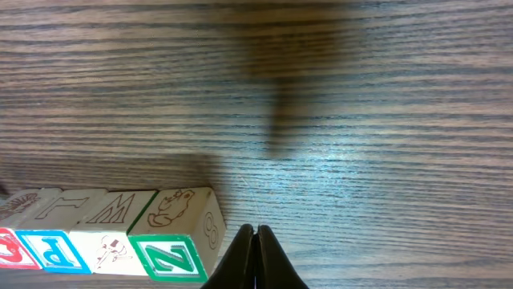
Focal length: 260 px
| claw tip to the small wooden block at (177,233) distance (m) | 0.033 |
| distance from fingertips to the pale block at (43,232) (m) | 0.098 |
